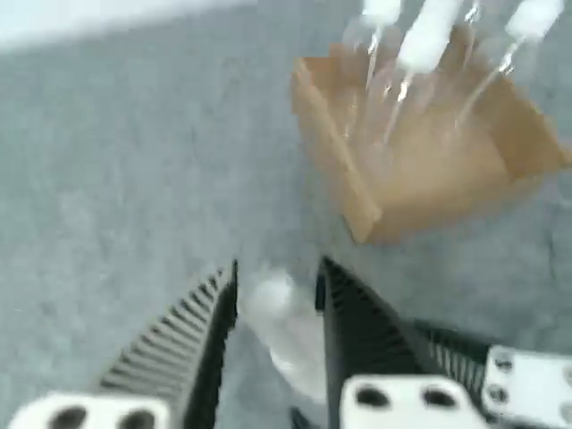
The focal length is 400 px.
<question>Can you tell me which is farther away, pixel x=18, y=25 or pixel x=157, y=408?</question>
<answer>pixel x=18, y=25</answer>
<question>the camera and pixel x=235, y=140 less than 20 cm apart?</question>
<answer>No</answer>
<question>Q: distance between pixel x=194, y=117 and pixel x=208, y=15? In centimetres, please.</question>
<answer>13.4</answer>
<question>Distance, pixel x=48, y=36 to pixel x=244, y=63? In centimetres, please.</question>
<answer>19.5</answer>
